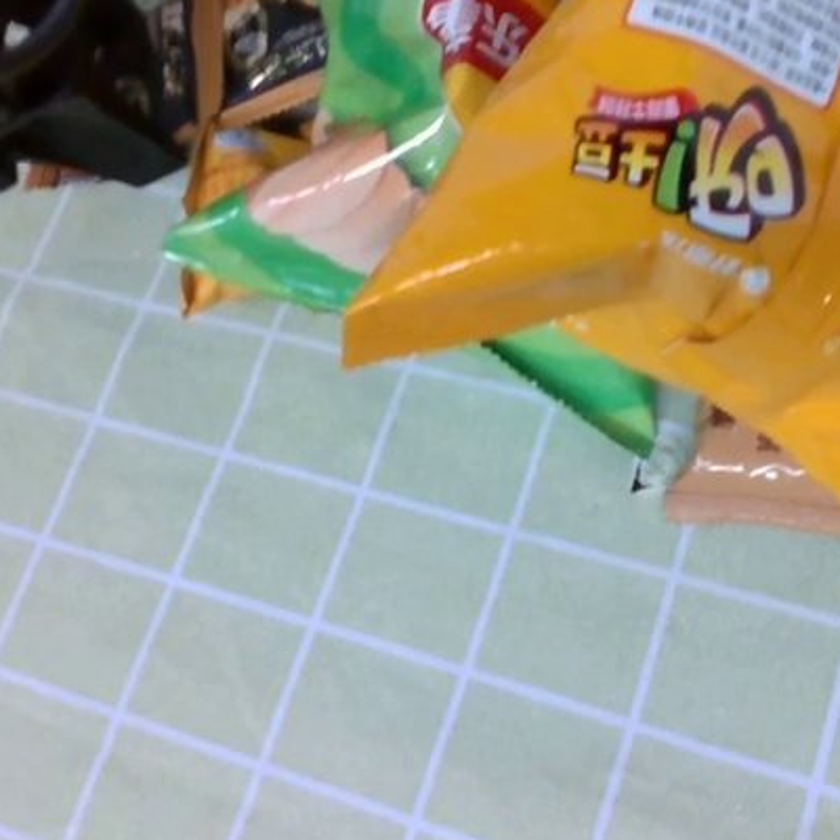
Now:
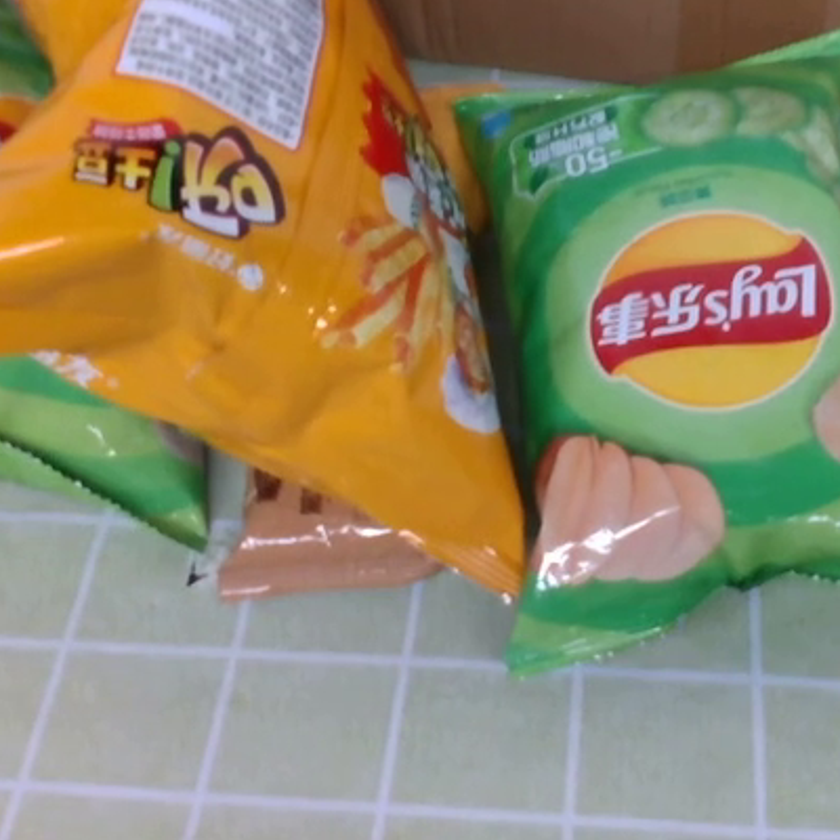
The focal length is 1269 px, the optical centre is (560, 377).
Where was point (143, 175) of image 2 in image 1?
[650, 166]
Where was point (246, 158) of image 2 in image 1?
[767, 128]
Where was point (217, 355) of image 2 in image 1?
[703, 344]
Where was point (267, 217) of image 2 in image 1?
[784, 208]
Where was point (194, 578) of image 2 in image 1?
[638, 486]
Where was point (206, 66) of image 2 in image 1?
[734, 8]
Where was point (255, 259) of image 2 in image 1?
[763, 261]
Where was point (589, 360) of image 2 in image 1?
out of view
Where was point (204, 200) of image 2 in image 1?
[715, 195]
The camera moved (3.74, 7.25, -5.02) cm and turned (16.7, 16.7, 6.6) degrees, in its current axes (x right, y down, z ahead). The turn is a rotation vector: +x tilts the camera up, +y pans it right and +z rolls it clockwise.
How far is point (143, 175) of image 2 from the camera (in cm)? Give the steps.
In image 1: (650, 166)
Lens distortion: small
With the camera's turn undone = (650, 166) rotated by (-16.7, -16.7, -6.6) degrees = (270, 553)
Parallax in y = 553 − 175 = 378 px
Pixels from centre = 553 − 377 = 176 px
Depth = (focal length × move down − pixels from centre × move ahead) / parallax = (1269 × 7.25 − 176 × (-5.02)) / 378 = (9200.25 − (-883.52)) / 378 = 10083.77 / 378 = 26.7 cm
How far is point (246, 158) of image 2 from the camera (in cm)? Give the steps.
In image 1: (767, 128)
Lens distortion: small
With the camera's turn undone = (767, 128) rotated by (-16.7, -16.7, -6.6) degrees = (384, 503)
Parallax in y = 503 − 158 = 345 px
Pixels from centre = 503 − 377 = 126 px
Depth = (focal length × move down − pixels from centre × move ahead) / parallax = (1269 × 7.25 − 126 × (-5.02)) / 345 = (9200.25 − (-632.52)) / 345 = 9832.77 / 345 = 28.5 cm
